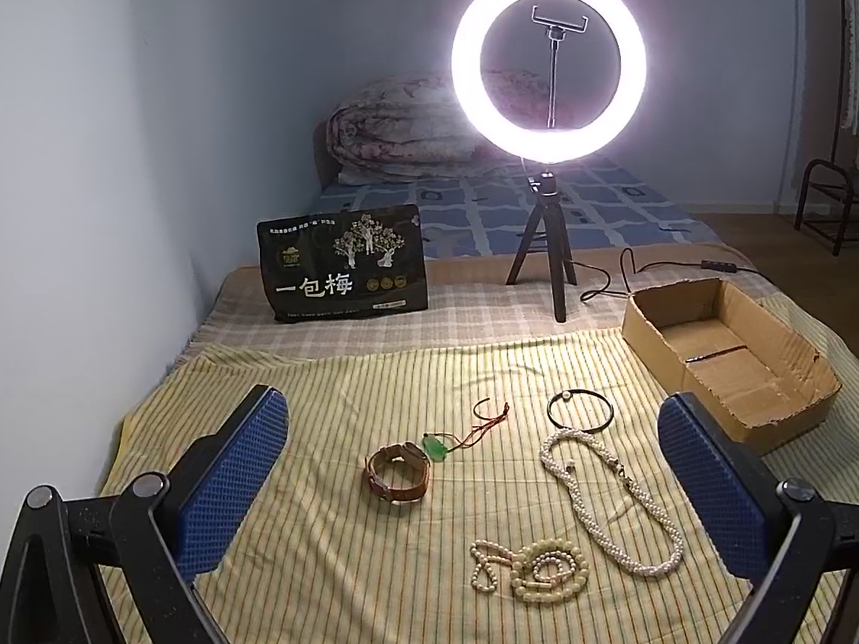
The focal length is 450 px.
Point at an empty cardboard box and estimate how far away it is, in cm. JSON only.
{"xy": [728, 359], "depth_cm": 48.9}
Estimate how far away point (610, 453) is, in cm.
38.7
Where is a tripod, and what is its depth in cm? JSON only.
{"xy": [549, 216], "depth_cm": 61.2}
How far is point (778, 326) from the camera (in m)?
0.458
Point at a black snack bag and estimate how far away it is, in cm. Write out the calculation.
Pixel: (342, 265)
Edges: (337, 212), (347, 318)
Size in pixels = √((347 - 337)² + (318 - 212)²) = 106 px
Physical size ≈ 15.2 cm
Depth = focal length × physical size / size in pixels = 450 × 15.2 / 106 = 64.5 cm
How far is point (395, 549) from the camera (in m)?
0.305
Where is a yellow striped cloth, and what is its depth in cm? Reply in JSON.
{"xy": [337, 388], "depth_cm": 48.3}
